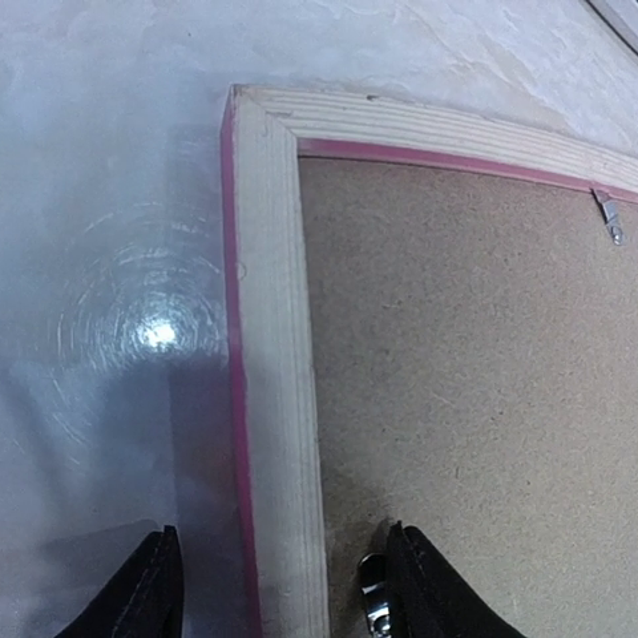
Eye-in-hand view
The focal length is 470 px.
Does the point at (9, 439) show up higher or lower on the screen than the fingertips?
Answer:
higher
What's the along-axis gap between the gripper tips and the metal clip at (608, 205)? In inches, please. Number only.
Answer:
3
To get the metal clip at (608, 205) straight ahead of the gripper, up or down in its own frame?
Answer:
up
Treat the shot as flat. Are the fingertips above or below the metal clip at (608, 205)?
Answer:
below
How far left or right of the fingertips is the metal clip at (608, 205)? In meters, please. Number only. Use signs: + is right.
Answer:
0.11
